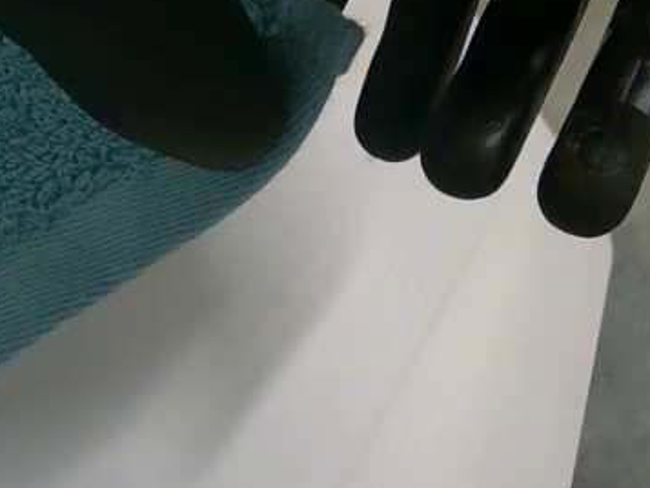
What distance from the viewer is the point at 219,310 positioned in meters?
0.246

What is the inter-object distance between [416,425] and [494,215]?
18.2 cm

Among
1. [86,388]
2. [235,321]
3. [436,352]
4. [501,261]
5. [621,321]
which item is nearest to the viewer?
[86,388]

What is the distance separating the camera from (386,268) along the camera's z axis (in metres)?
0.333

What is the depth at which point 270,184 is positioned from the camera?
293 mm

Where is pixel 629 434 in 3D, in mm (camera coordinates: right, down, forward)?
(317, 198, 736)

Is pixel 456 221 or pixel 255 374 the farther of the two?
pixel 456 221

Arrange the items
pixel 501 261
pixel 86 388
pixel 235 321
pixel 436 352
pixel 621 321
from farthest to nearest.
pixel 621 321, pixel 501 261, pixel 436 352, pixel 235 321, pixel 86 388

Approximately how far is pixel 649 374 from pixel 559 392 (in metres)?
0.326

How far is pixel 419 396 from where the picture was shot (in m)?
0.314

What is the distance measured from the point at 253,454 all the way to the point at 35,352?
0.256 feet

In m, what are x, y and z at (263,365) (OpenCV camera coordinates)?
(-0.021, 0.042, 0.252)

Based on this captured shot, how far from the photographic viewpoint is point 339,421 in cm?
27.0

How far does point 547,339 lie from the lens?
0.435m

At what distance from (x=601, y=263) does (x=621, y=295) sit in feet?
0.378

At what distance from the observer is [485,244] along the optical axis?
42.0cm

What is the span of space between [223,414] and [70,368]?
0.174 feet

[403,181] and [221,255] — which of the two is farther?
[403,181]

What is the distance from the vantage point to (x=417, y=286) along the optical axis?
346mm

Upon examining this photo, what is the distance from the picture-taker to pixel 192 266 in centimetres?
24.5

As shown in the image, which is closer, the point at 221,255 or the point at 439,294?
the point at 221,255

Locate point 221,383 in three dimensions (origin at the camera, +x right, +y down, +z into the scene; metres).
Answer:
(-0.033, 0.045, 0.236)
